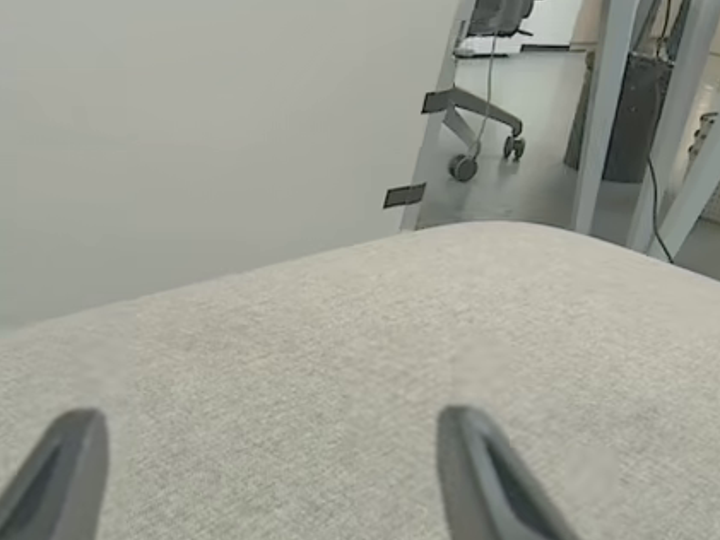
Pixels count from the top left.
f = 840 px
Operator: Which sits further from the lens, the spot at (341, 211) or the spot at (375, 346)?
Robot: The farther one is the spot at (341, 211).
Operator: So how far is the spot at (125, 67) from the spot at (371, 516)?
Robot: Best guess: 16.8 inches.
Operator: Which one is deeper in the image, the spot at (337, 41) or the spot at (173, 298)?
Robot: Probably the spot at (337, 41).
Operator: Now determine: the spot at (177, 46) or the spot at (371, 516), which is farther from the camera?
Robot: It would be the spot at (177, 46).
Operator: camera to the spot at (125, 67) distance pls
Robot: It's about 22.4 inches away.
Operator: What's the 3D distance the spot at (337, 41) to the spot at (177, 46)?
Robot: Straight line: 6.8 inches.
